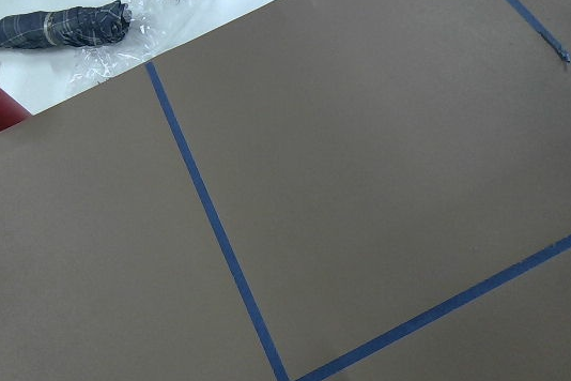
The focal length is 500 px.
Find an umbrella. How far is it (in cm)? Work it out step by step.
Location: (77, 26)
Edges: (50, 12), (55, 46)
Size in the image = √((55 - 50)² + (46 - 12)²) = 34 px
Actual size ≈ 4.9 cm
Distance = focal length · actual size / size in the image = 500 · 4.9 / 34 = 72.1 cm
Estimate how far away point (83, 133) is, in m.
0.565
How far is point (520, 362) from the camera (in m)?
0.409
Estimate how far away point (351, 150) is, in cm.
50.8
